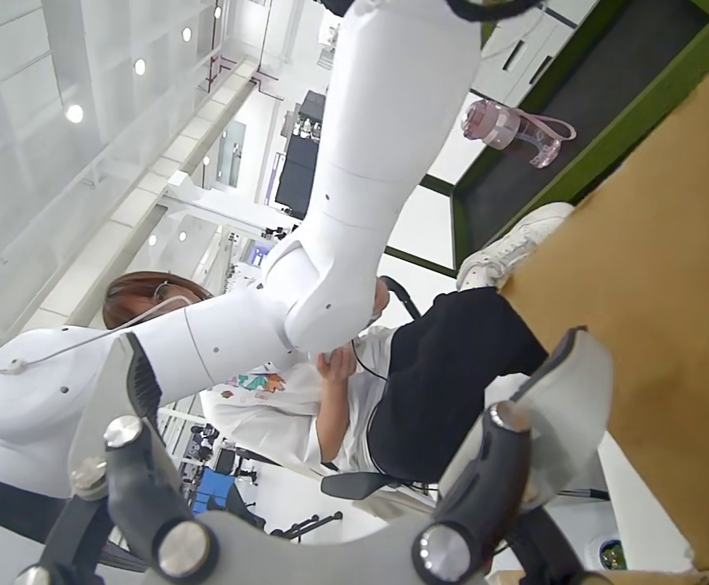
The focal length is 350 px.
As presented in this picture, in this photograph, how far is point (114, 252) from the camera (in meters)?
4.531

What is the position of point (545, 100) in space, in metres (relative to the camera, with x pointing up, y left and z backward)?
(0.462, -0.455, -0.859)

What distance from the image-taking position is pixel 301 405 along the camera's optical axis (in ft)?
2.527

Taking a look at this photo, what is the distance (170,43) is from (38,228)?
10.951 feet

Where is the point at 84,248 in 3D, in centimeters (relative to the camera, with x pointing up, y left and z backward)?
(62.1, 374.4, -444.9)

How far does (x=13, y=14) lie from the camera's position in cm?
289.2

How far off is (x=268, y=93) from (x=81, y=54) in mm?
3306

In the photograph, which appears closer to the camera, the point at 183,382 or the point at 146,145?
the point at 183,382

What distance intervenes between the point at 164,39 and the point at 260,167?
231.7 cm

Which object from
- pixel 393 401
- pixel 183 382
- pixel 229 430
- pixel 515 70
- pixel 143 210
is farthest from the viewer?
pixel 143 210

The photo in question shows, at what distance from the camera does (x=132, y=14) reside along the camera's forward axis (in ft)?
13.676

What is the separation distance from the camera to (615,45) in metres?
0.701

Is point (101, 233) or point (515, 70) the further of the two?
point (101, 233)

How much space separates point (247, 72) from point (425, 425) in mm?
7621

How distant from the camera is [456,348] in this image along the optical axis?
1.943 feet

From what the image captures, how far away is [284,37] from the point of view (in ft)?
19.875

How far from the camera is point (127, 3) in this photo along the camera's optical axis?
4024 mm

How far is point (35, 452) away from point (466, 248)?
0.936m

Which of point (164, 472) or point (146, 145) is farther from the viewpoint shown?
point (146, 145)

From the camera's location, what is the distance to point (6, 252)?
3512 mm

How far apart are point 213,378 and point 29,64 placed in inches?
196.69

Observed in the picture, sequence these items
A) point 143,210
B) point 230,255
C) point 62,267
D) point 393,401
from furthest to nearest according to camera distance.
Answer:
point 230,255
point 143,210
point 62,267
point 393,401

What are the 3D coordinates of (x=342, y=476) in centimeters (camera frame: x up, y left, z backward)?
(-41.7, 3.3, -76.0)
